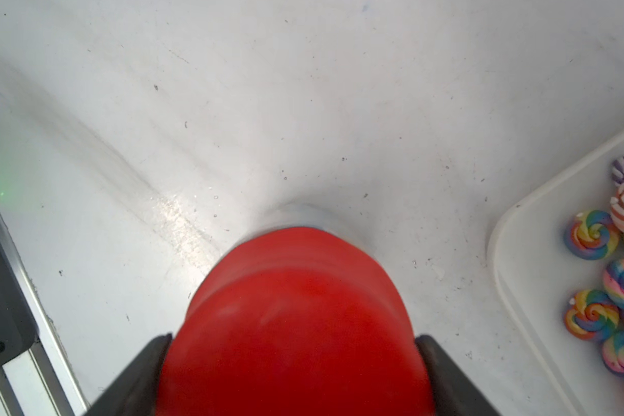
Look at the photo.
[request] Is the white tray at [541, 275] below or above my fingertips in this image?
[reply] above
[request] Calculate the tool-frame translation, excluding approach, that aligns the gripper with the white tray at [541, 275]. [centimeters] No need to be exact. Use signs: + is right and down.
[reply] +14, +5
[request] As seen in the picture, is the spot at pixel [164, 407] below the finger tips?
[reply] yes
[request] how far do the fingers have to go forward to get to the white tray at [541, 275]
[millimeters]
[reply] 85
